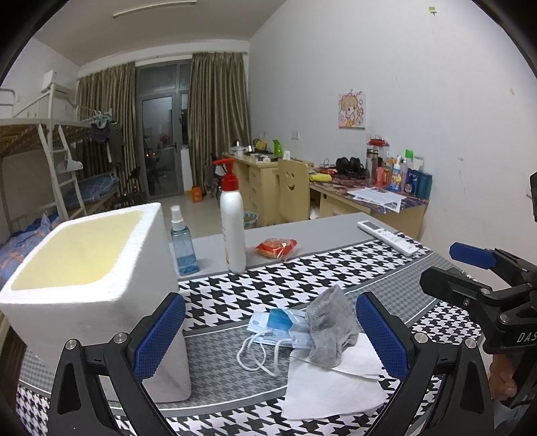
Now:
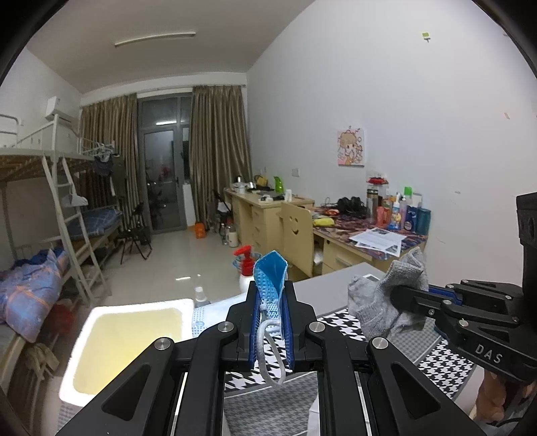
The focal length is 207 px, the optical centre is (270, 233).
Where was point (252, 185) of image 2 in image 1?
[250, 149]
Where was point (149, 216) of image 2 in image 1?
[146, 181]
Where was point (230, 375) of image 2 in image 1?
[201, 310]
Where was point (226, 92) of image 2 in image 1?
[227, 59]
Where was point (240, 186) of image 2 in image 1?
[238, 150]
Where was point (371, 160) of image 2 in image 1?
[372, 123]
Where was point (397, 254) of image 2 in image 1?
[396, 210]
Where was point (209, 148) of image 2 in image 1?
[208, 113]
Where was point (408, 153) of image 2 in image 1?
[410, 117]
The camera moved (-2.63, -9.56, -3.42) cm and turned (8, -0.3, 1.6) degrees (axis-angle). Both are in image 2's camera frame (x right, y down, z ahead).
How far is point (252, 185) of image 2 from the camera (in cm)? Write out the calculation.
Same point in image 1: (250, 149)
Lens distortion: too large to triangulate
Depth ≈ 291.9 cm
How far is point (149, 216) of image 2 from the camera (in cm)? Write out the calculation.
Same point in image 1: (146, 181)
Lens distortion: too large to triangulate
Depth ≈ 336.0 cm
